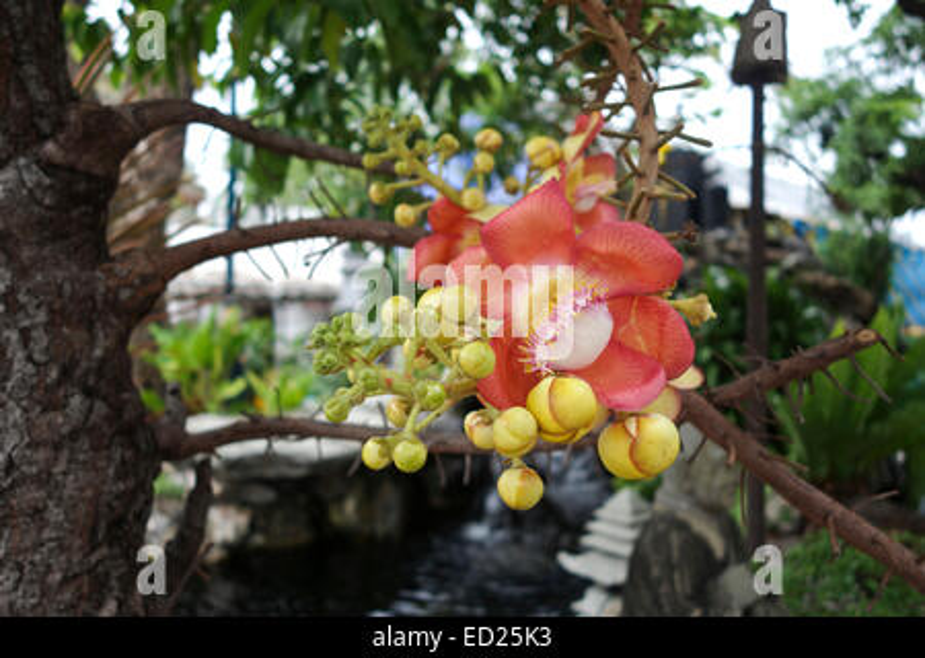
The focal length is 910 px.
Query: Report the depth value at the spot at 60,467. Give it in mm.
Result: Its depth is about 631 millimeters.
Query: distance from camera to the pink flower @ 595,305 (mm)?
Result: Estimated at 447 millimeters.
Query: How far would I have to move to get from the spot at 13,286 to the tree branch @ 321,430 in a straight line (mm)?
Result: About 232 millimeters apart.
